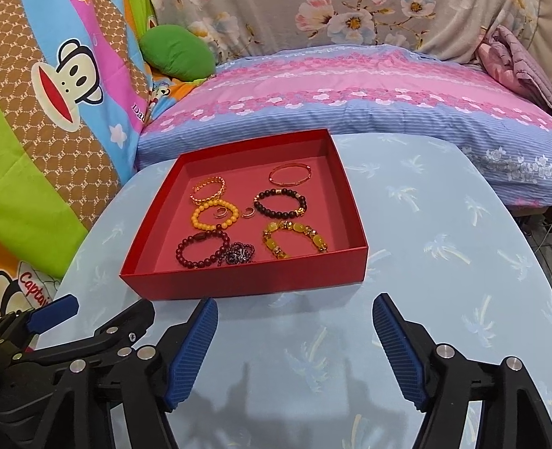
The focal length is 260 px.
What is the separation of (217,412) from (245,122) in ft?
1.624

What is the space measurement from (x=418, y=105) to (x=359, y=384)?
531 millimetres

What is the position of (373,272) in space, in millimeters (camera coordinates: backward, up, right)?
(-236, -46, 93)

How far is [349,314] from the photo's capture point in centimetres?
21.2

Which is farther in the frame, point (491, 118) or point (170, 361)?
point (491, 118)

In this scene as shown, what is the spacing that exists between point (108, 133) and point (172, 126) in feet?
0.534

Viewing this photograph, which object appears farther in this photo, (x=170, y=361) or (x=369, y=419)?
(x=369, y=419)

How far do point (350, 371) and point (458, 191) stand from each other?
0.901ft

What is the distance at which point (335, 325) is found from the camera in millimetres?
208

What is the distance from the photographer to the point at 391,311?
89 mm

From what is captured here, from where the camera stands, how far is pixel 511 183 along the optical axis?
40.0 centimetres

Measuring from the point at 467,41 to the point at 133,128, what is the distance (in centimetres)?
133.1

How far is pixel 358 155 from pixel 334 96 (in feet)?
0.744

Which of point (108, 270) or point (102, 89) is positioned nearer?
point (108, 270)

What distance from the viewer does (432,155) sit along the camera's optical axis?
1.183ft

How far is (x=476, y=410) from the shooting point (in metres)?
0.117

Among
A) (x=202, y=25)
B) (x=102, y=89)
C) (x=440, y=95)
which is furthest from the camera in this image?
(x=202, y=25)

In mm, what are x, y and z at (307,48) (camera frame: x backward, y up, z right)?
(-1009, 821, 129)

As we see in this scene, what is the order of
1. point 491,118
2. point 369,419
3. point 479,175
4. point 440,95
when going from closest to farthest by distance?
point 369,419 < point 479,175 < point 491,118 < point 440,95

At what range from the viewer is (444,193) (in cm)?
29.3

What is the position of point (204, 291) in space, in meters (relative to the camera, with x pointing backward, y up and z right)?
(-0.241, -0.064, -0.070)

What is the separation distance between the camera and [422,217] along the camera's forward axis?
0.892 ft

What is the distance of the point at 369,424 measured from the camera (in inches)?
5.56
